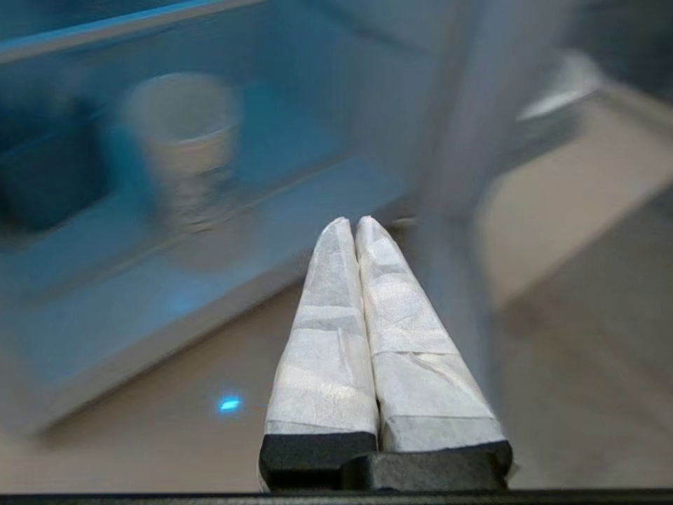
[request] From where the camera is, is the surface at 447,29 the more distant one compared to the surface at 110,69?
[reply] no
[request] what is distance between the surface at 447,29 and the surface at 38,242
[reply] 33.9 centimetres or so.
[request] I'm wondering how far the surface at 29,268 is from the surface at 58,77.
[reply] Straight line: 14.1 centimetres.
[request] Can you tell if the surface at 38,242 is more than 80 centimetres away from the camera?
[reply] no
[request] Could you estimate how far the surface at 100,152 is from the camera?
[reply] Somewhere near 35.1 centimetres.
